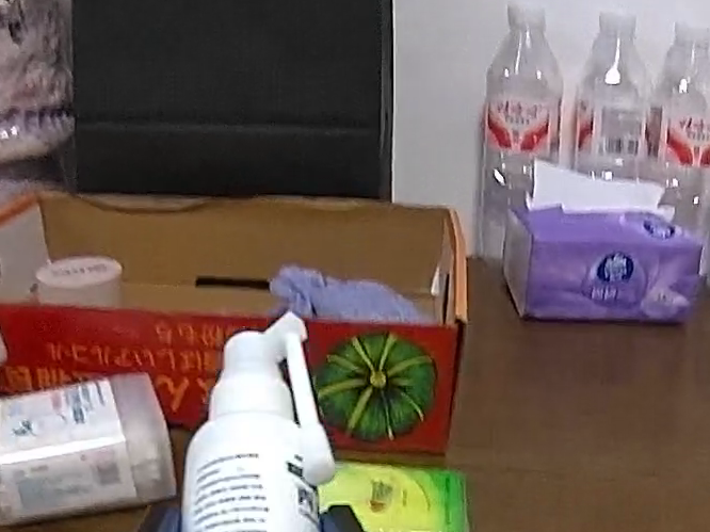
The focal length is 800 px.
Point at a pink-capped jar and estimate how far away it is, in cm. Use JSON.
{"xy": [80, 277], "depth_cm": 49.2}
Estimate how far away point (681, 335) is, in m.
0.518
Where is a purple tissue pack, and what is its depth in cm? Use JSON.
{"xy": [602, 267], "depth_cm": 52.0}
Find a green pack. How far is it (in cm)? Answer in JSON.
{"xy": [400, 501], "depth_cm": 31.7}
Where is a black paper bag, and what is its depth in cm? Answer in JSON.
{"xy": [235, 32], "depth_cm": 56.7}
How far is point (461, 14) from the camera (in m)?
0.628
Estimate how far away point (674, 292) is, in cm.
51.8
